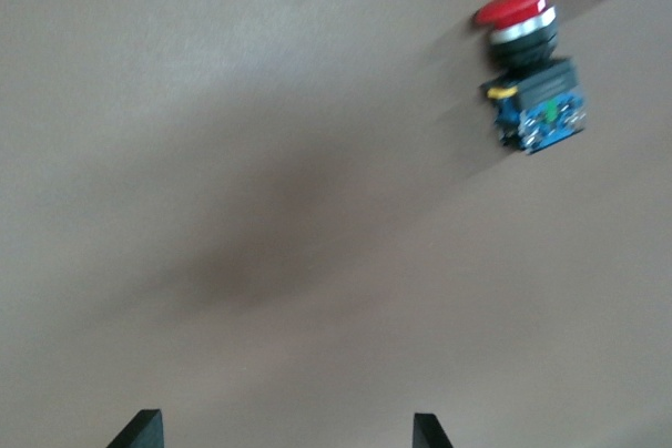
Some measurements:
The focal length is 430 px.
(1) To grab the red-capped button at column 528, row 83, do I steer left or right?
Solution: Right.
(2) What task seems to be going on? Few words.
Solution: Possibly reaching for an object
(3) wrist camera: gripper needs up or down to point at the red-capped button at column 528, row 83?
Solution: Up.
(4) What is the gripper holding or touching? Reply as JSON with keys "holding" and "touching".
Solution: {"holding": null, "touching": null}
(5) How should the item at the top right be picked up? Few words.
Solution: Gently, by its sides
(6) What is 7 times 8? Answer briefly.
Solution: 56
